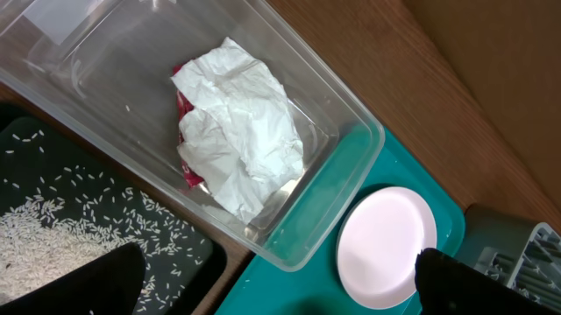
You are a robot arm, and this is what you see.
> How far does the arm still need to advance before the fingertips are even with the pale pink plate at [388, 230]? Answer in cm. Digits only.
28
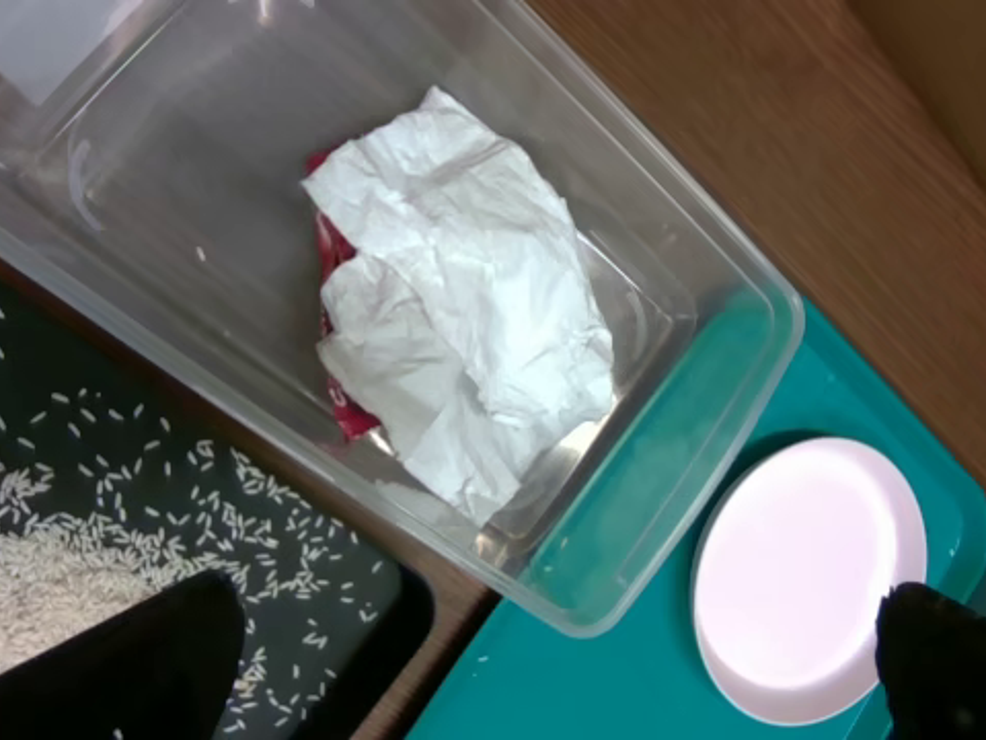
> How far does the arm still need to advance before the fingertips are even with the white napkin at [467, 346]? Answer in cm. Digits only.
21
